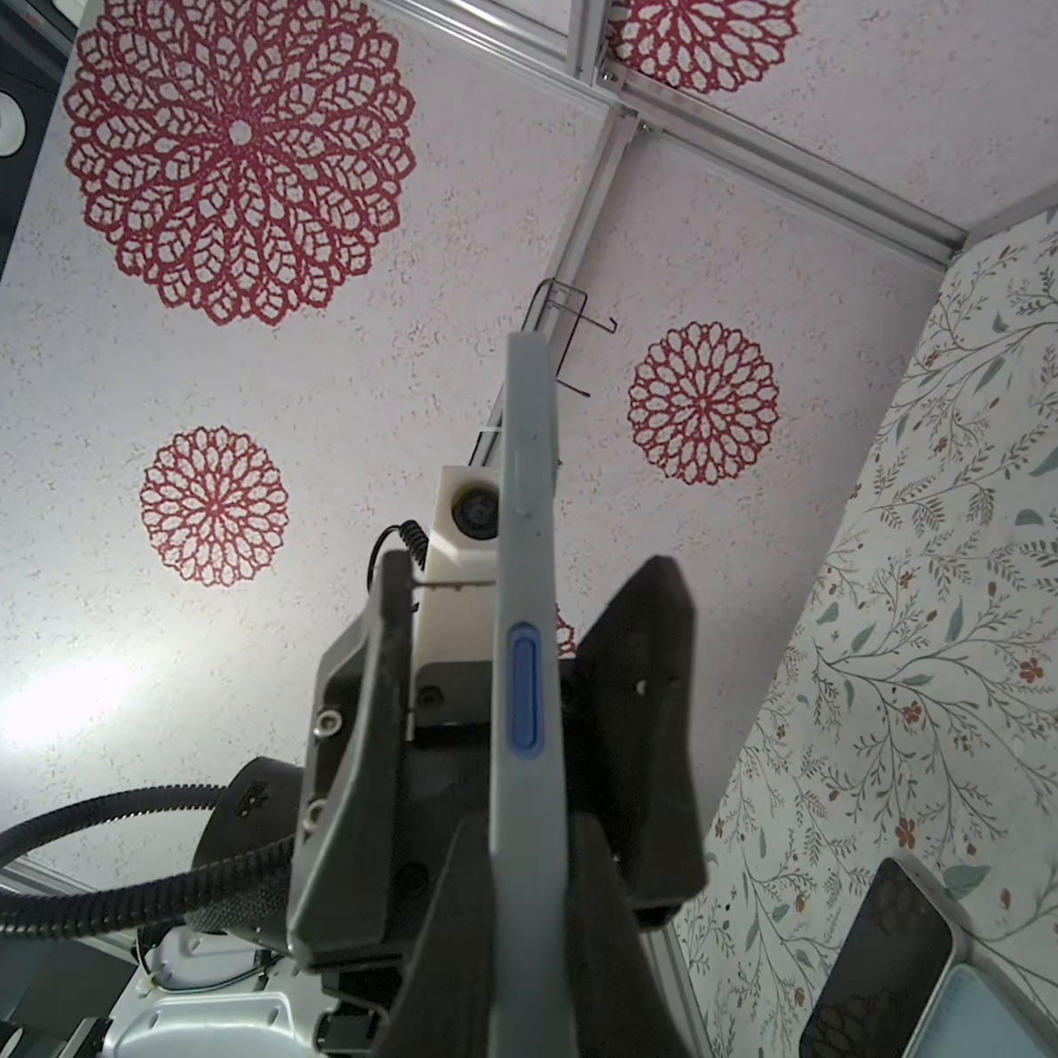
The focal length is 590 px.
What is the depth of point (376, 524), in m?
0.67
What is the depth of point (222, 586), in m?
0.68
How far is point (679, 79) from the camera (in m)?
0.59
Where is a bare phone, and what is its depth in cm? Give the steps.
Pixel: (900, 949)
Edge pixels: (838, 954), (934, 998)
Span in pixels = √((934 − 838)² + (998 − 954)²) = 106 px
Actual span ≈ 6.4 cm
Distance = focal length × actual span / span in pixels = 590 × 6.4 / 106 = 35.6 cm
